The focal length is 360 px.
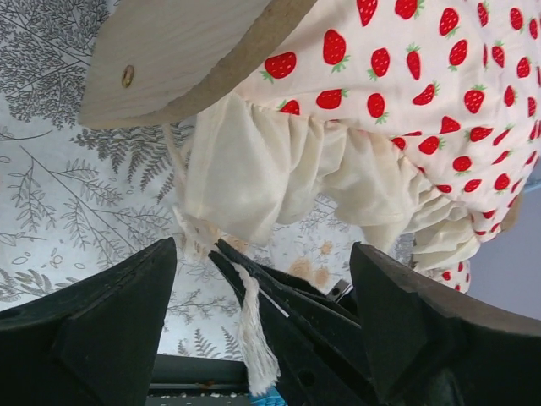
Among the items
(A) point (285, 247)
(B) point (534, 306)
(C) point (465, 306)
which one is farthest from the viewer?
(B) point (534, 306)

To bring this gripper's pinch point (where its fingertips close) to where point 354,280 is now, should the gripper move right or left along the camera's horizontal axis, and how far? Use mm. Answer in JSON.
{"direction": "right", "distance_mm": 36}

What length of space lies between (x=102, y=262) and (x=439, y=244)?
36.3cm

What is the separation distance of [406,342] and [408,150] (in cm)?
23.5

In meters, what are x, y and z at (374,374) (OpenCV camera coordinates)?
(0.034, 0.056, 0.119)

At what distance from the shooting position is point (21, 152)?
0.245 m

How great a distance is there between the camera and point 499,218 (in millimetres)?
397

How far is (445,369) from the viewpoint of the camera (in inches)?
2.79

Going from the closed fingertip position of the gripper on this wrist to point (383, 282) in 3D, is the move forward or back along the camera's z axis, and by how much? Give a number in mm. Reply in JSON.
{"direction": "back", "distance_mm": 40}

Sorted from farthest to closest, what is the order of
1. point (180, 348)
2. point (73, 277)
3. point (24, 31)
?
point (180, 348) → point (73, 277) → point (24, 31)

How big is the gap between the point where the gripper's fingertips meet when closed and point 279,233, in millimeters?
260

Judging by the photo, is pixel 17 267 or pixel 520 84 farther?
pixel 520 84

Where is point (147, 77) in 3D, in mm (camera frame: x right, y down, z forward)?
(-57, -58, 167)

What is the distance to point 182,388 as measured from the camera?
14.02 inches

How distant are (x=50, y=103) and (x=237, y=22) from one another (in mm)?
191

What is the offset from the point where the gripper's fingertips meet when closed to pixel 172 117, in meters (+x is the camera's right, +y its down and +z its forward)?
(-0.040, -0.057, 0.008)

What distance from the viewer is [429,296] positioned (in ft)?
0.286

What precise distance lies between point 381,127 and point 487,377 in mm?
210

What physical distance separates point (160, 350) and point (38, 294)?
11.9 centimetres

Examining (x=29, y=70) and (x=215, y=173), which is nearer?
(x=215, y=173)

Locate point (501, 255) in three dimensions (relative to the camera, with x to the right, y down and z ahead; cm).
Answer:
(50.1, 11.3, 78.0)

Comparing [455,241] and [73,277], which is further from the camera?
[455,241]

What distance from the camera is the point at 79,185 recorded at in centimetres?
27.1

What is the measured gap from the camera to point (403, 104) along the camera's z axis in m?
0.250

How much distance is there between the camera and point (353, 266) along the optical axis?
14.7cm

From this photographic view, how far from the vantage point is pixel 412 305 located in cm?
8.7
